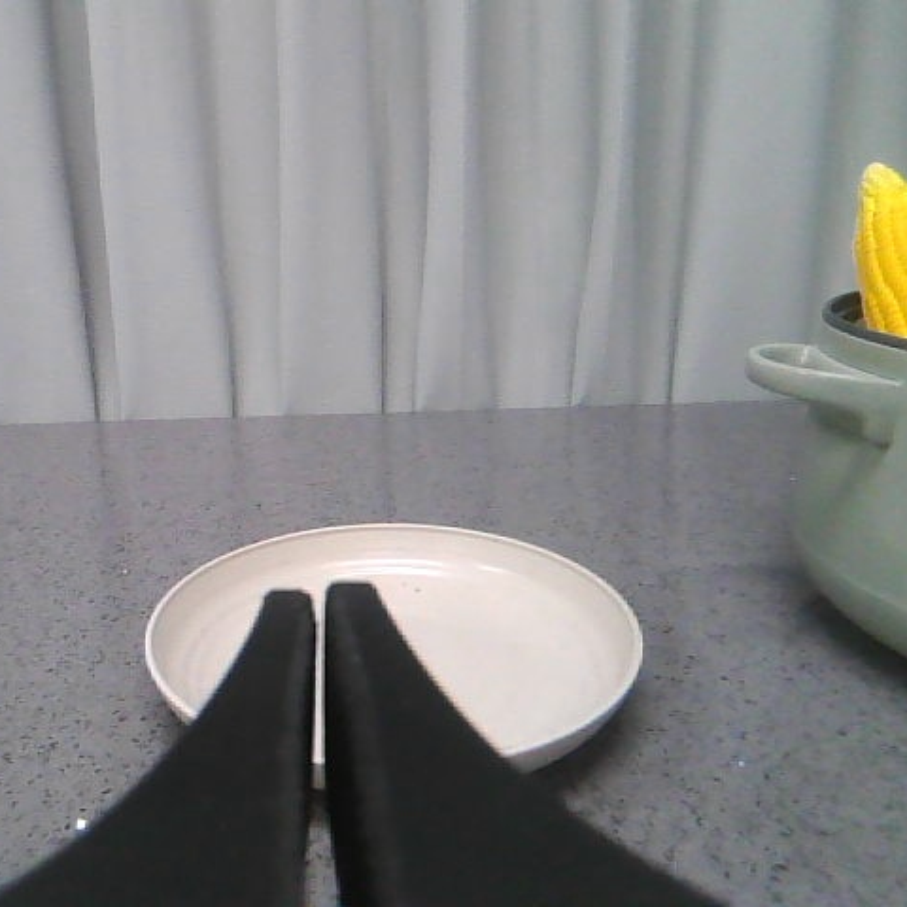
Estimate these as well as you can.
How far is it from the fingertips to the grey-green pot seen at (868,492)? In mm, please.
320 millimetres

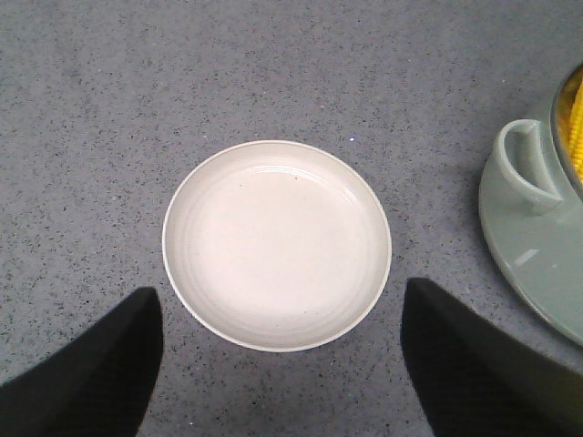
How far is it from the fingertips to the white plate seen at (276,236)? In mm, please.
282 millimetres

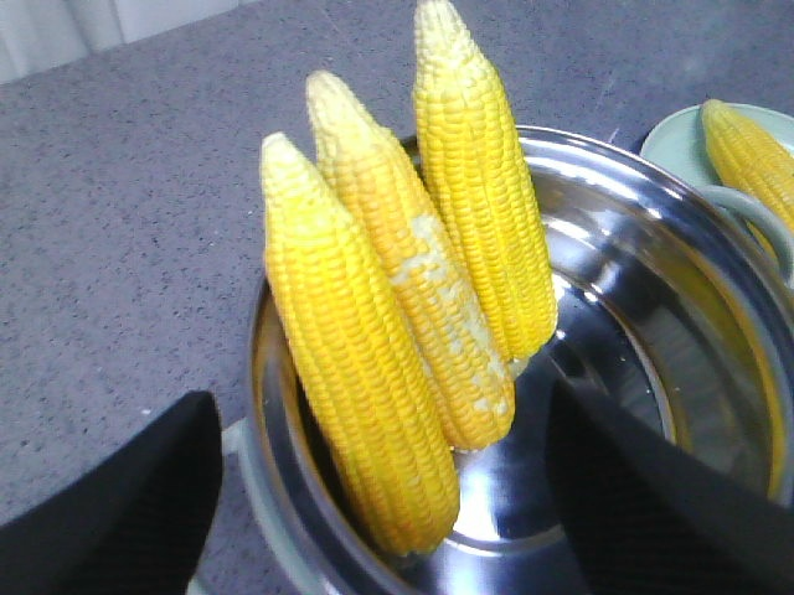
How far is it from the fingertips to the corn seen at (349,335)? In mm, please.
107 millimetres

